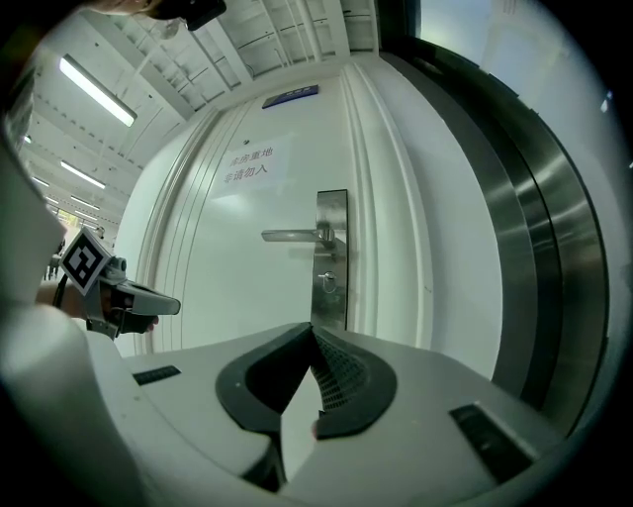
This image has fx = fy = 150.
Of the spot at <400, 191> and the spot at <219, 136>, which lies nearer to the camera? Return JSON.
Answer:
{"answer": "spot at <400, 191>"}
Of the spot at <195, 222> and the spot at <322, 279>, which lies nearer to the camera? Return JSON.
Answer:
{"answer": "spot at <322, 279>"}
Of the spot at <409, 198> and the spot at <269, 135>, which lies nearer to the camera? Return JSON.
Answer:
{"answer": "spot at <409, 198>"}
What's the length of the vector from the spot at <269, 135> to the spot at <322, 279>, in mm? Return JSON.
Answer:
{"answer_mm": 568}
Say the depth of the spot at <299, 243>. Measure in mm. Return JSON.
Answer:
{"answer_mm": 328}
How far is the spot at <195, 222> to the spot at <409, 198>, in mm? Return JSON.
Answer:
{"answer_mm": 642}
